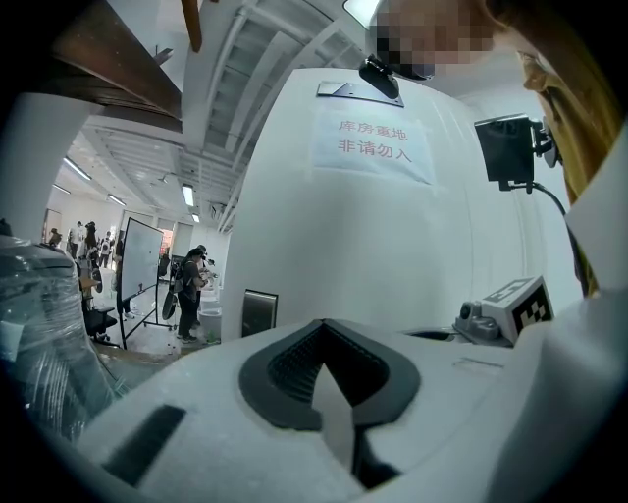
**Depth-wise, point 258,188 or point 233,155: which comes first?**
Closer: point 258,188

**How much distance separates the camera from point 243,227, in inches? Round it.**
12 inches or so.

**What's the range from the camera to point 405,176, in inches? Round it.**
It's roughly 11 inches from the lens.

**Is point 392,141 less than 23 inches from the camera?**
yes

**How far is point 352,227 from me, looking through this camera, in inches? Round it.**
Around 11 inches.

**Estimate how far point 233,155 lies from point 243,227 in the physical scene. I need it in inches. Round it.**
roughly 68 inches

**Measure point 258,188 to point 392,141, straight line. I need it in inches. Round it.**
14 inches or so.

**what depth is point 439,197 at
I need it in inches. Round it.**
11 inches from the camera.

